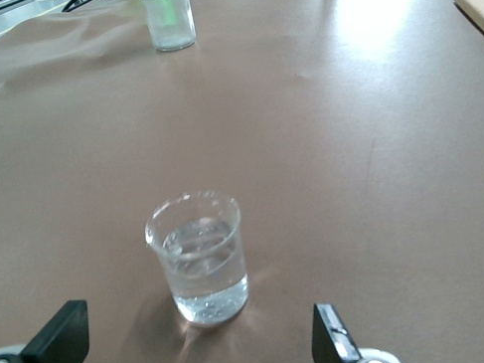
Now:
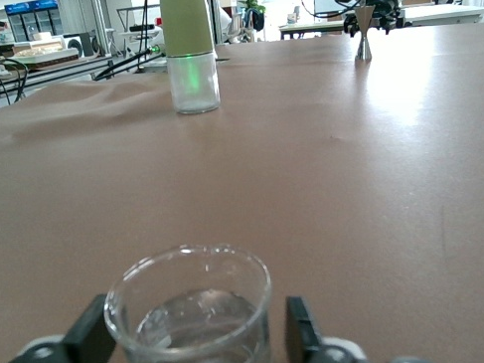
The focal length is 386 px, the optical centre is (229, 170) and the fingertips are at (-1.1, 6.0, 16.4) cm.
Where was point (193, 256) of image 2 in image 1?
[192, 199]
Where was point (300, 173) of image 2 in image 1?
[268, 113]
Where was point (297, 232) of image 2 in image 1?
[264, 169]
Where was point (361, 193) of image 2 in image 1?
[315, 130]
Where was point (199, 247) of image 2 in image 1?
[195, 192]
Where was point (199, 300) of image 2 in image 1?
[198, 224]
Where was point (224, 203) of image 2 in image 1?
[206, 145]
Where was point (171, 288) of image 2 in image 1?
[180, 219]
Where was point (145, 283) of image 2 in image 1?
[165, 218]
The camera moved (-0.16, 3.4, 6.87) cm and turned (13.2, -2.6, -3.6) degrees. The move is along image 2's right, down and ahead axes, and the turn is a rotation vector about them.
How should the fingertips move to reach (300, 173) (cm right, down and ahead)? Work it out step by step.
Same point in image 1: (268, 113)
Lens distortion: small
Corrected for the turn = (268, 113) rotated by (-13.2, 2.6, 3.6) degrees = (286, 205)
Parallax in y = 205 − 173 = 32 px
Pixels from centre = 205 − 170 = 35 px
Depth = (focal length × move down − pixels from centre × move ahead) / parallax = (386 × 3.4 − 35 × 6.87) / 32 = (1312.4 − 240.45) / 32 = 1071.95 / 32 = 33.5 cm
Right of the camera = (x − centre x) × depth / focal length = (300 − 229) × 33.5 / 386 = 6.2 cm
Down from the camera = (y − centre y) × depth / focal length = (173 − 170) × 33.5 / 386 = 0.3 cm
Offset = (right, down, depth) − fingertips = (6.2, 0.3, 33.5) − (-1.1, 6.0, 16.4) = (7.3, -5.7, 17.1) cm
Would the fingertips close on that exact spot? no
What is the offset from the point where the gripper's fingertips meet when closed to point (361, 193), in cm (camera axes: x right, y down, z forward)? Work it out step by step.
Same point in image 1: (315, 130)
Lens distortion: small
Corrected for the turn = (315, 130) rotated by (-13.2, 2.6, 3.6) degrees = (334, 226)
Parallax in y = 226 − 193 = 33 px
Pixels from centre = 226 − 170 = 56 px
Depth = (focal length × move down − pixels from centre × move ahead) / parallax = (386 × 3.4 − 56 × 6.87) / 33 = (1312.4 − 384.72) / 33 = 927.68 / 33 = 28.1 cm
Right of the camera = (x − centre x) × depth / focal length = (361 − 229) × 28.1 / 386 = 9.6 cm
Down from the camera = (y − centre y) × depth / focal length = (193 − 170) × 28.1 / 386 = 1.7 cm
Offset = (right, down, depth) − fingertips = (9.6, 1.7, 28.1) − (-1.1, 6.0, 16.4) = (10.7, -4.3, 11.7) cm
Would the fingertips close on that exact spot? no
